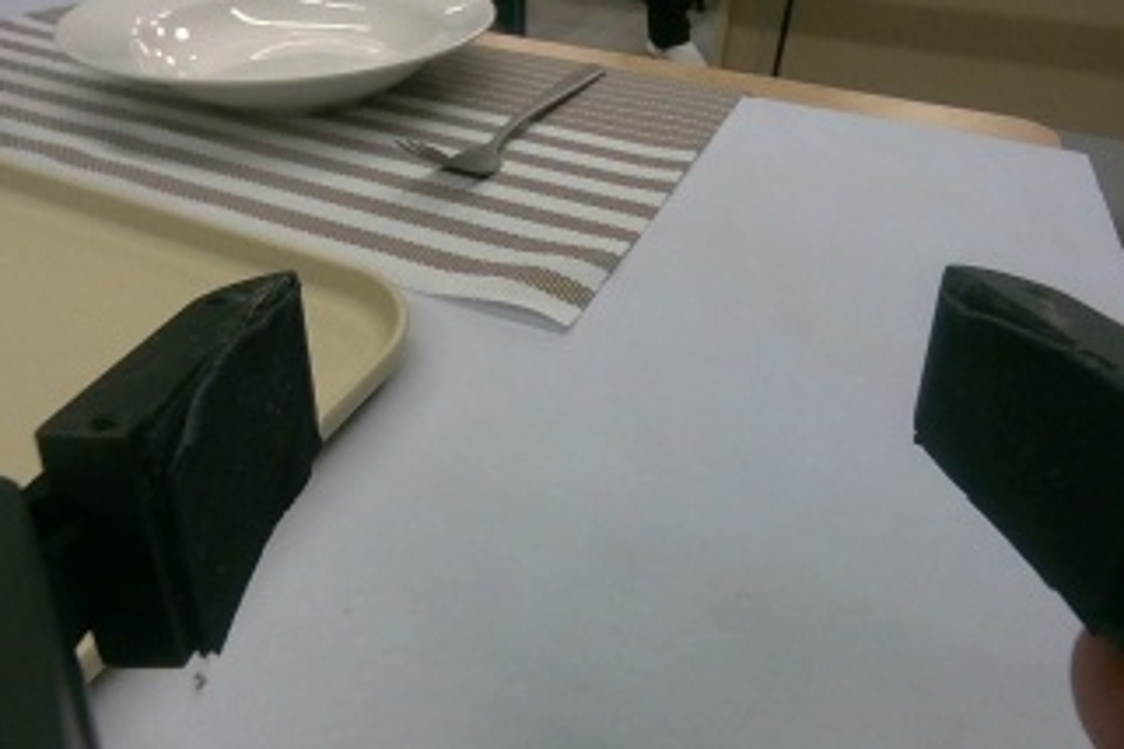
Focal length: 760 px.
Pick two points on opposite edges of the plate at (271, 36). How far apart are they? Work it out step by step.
Physical span: about 19.4 cm
Opposite edges: (57, 36), (474, 36)
Apparent span = 474 - 57 = 417 px
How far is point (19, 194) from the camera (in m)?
0.29
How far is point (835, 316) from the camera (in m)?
0.25
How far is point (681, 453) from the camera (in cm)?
20.2
